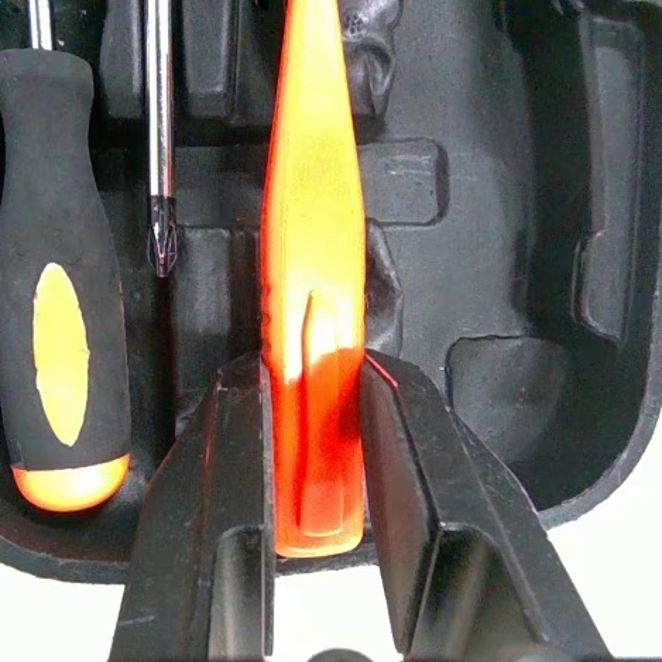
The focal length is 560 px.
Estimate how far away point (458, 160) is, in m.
0.120
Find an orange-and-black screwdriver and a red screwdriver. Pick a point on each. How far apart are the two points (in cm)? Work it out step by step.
Orange-and-black screwdriver: pixel (59, 323), depth ≈ 9.5 cm
Red screwdriver: pixel (314, 212), depth ≈ 9.0 cm
Offset in the image plane ≈ 4.6 cm
Depth offset = 9.5 - 9.0 = 0.5 cm
Distance = √(offset in the image plane² + depth offset²) = √(4.6² + 0.5²) = 4.6 cm
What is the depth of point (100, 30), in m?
0.103
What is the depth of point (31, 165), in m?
0.093
